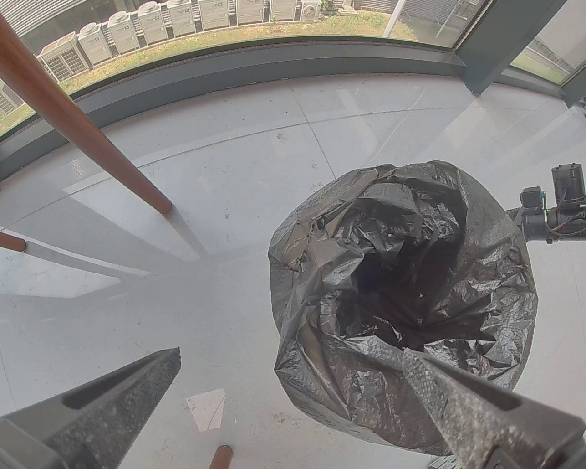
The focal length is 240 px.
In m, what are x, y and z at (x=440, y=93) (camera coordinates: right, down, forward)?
(0.451, -0.430, 0.592)

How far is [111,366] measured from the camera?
0.293 meters

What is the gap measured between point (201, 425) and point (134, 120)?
595mm

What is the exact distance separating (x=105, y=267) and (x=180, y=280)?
144 mm

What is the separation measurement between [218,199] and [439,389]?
15.62 inches

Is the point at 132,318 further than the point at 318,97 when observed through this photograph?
No

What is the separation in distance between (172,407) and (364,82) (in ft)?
2.636

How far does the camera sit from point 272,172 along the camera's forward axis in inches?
16.91

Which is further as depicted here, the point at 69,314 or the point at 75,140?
the point at 69,314

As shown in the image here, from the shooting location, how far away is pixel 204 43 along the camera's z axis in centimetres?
42.1

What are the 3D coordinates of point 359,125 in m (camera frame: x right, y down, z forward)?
(0.150, -0.244, 0.494)

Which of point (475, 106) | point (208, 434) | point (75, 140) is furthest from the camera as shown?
point (475, 106)

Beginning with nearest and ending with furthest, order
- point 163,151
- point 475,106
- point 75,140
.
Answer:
point 75,140, point 163,151, point 475,106

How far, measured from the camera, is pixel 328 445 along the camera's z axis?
0.307m

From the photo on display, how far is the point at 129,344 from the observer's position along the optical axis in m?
0.311

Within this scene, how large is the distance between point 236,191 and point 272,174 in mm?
73

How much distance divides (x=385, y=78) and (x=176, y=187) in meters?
0.605

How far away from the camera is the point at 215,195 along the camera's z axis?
0.401 m

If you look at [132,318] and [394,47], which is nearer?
[132,318]

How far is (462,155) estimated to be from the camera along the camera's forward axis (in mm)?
529

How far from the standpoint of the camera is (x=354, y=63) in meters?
0.513

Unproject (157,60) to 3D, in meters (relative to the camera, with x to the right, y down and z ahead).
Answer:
(-0.293, -0.385, 0.401)

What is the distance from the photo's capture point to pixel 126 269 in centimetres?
34.2
